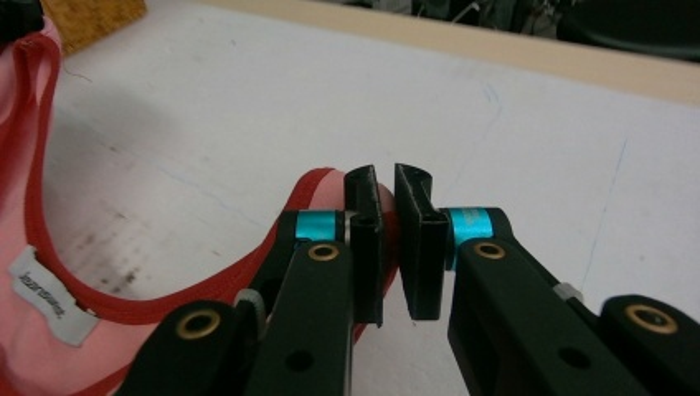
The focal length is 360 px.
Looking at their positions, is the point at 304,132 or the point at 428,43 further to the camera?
the point at 428,43

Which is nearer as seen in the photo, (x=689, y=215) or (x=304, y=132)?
(x=689, y=215)

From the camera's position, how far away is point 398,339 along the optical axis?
148mm

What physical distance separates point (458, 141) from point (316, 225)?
0.16 meters

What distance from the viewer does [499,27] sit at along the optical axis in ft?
4.61

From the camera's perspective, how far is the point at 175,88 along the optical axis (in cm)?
30.9

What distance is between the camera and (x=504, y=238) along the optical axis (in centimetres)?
8.1

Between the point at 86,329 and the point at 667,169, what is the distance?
0.30 m

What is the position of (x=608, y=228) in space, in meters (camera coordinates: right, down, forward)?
(0.122, 0.015, 0.168)

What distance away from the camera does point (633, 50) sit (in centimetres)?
65.7

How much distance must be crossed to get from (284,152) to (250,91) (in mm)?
87

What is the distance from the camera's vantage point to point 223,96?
289 millimetres

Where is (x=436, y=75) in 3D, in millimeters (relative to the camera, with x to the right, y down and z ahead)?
(66, -92, 269)

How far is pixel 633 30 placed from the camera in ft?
2.25

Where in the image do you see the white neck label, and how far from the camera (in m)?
(47, 299), 0.173 m

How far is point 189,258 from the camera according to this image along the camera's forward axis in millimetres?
189

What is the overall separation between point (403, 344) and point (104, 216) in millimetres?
191

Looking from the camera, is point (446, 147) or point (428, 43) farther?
point (428, 43)
